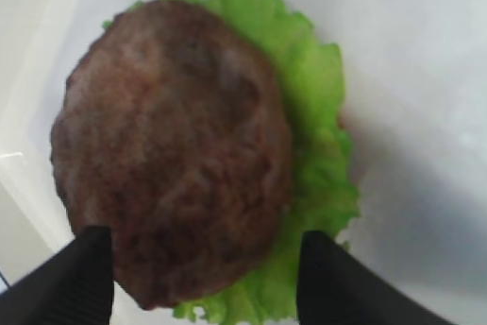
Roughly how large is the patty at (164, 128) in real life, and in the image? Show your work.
Actual size ≈ 8.9 cm
Edges: (127, 12), (217, 291)
Size in the image = sqrt((217 - 127)^2 + (291 - 12)^2) = 293 px
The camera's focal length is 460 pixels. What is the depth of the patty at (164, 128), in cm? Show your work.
Distance from the camera = focal length * actual size / size in the image = 460 * 8.9 / 293 = 14.0 cm
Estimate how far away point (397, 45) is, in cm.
13.5
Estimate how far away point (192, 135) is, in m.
0.128
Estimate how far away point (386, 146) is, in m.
0.141
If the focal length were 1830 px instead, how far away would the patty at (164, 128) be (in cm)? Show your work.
Distance from the camera = focal length * actual size / size in the image = 1830 * 8.9 / 293 = 55.6 cm
